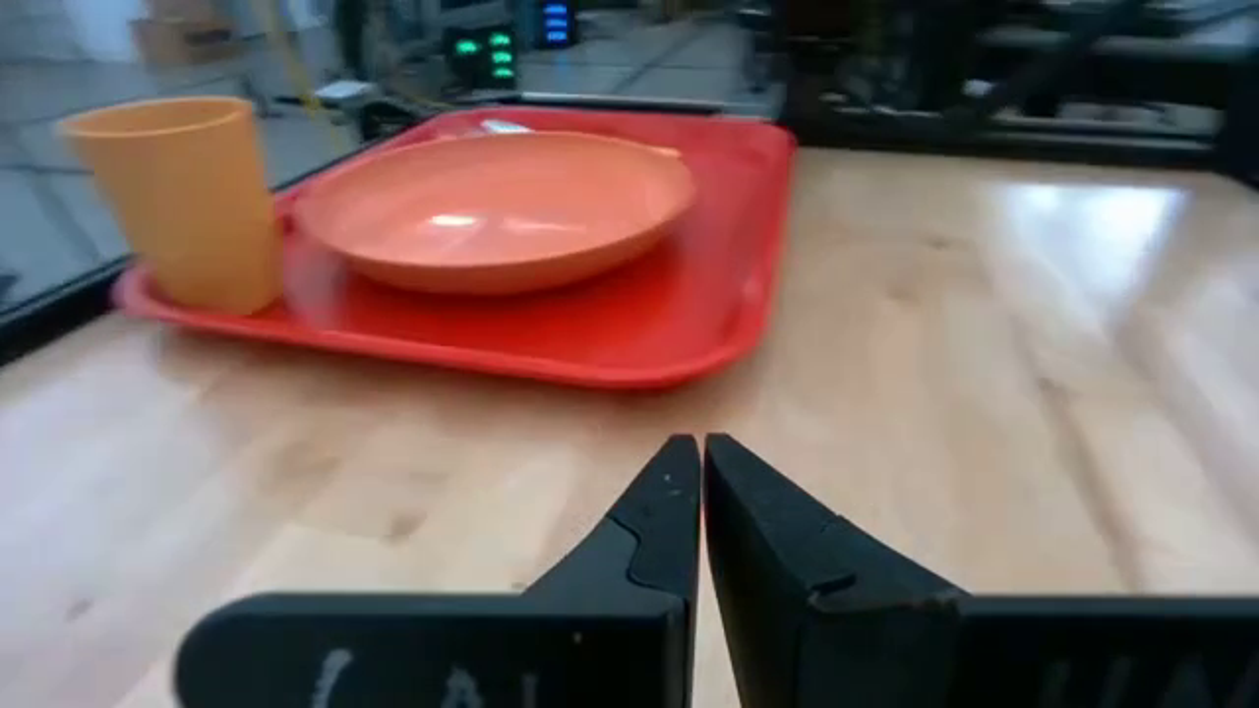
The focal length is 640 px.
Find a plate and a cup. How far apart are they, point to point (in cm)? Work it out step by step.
Plate: pixel (492, 203), depth: about 48.9 cm
Cup: pixel (181, 197), depth: about 30.2 cm
Difference in the image plane: about 11.6 cm
Depth difference = 48.9 - 30.2 = 18.7 cm
Straight-line distance = sqrt(difference in the image plane^2 + depth difference^2) = sqrt(11.6^2 + 18.7^2) = 22.0 cm
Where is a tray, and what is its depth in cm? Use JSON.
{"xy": [669, 323], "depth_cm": 35.7}
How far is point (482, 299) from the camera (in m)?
0.38
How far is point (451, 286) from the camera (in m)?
0.33
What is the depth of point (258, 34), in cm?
496.7
